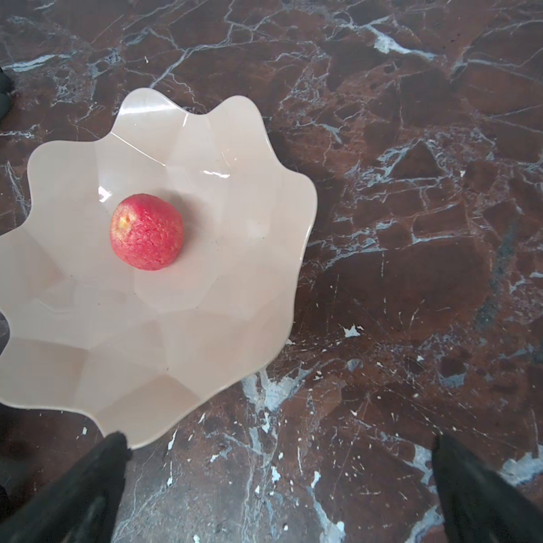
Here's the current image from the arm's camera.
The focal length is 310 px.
Before grasping the red fruit, what lateral and vertical alignment move is needed, in inches? Leave out the unit. Positive means right and down.
(-3.8, -0.7)
Could you estimate how far the red fruit is from the camera, in inches? Leave out the unit.
9.1
Say whether the fruit bowl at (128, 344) is less than 5.3 in from the pincer tips. (Y/N)
N
